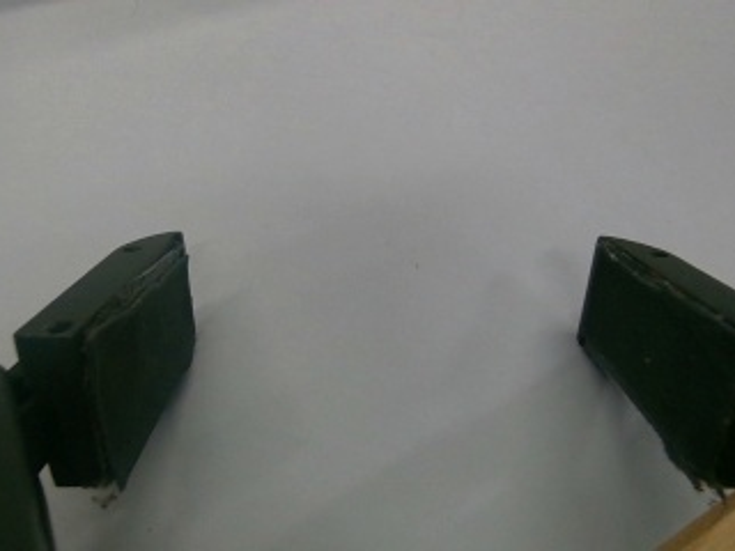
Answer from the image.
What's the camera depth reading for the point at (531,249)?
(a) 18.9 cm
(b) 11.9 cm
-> (b) 11.9 cm
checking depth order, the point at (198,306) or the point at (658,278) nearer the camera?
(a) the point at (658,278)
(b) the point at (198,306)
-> (a) the point at (658,278)
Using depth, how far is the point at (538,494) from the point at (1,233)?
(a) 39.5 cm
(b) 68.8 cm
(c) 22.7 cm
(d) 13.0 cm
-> (d) 13.0 cm
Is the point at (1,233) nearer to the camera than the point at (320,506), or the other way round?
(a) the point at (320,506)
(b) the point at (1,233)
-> (a) the point at (320,506)
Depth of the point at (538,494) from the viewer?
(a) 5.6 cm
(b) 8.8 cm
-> (b) 8.8 cm
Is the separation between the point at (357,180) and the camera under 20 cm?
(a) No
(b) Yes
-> (b) Yes
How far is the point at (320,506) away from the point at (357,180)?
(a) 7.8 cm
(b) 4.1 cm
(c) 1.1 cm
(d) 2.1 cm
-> (a) 7.8 cm
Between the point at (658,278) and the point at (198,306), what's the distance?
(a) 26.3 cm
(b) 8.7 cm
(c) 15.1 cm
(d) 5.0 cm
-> (b) 8.7 cm
